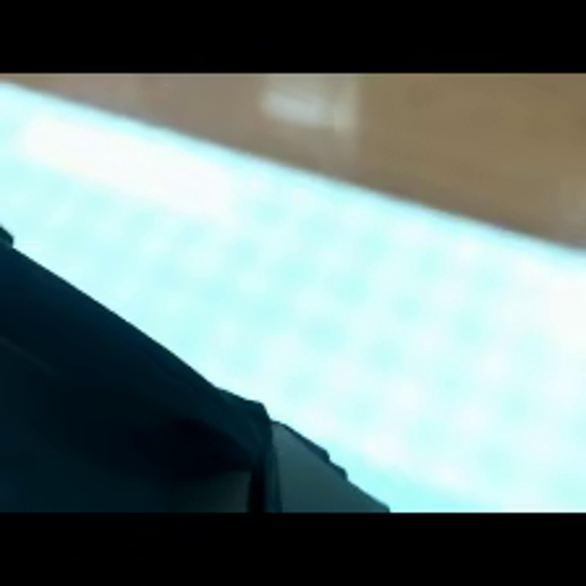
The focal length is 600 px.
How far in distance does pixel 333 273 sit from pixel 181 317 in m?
0.183

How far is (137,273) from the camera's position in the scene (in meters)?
0.722

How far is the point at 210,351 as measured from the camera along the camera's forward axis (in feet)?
2.197

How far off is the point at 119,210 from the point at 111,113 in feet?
0.537

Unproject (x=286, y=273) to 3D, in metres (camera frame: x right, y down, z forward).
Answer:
(0.037, -0.061, 0.701)

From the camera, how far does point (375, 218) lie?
72.1cm

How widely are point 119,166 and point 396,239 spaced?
0.372 m

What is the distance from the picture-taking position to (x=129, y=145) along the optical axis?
80.4 cm

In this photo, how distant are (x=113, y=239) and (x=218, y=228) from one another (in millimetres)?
131

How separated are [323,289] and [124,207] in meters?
0.277

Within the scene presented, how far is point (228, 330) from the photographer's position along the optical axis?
2.222 feet

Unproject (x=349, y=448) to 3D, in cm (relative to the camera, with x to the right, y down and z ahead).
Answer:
(9.6, 12.5, 60.7)

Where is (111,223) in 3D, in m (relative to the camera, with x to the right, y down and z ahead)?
(-0.180, -0.128, 0.753)

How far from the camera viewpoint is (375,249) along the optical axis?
2.302 feet

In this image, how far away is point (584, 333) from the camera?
63.2cm

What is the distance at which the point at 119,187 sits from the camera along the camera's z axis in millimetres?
777

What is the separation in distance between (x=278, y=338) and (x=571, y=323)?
0.311 metres

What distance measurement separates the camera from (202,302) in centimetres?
69.6
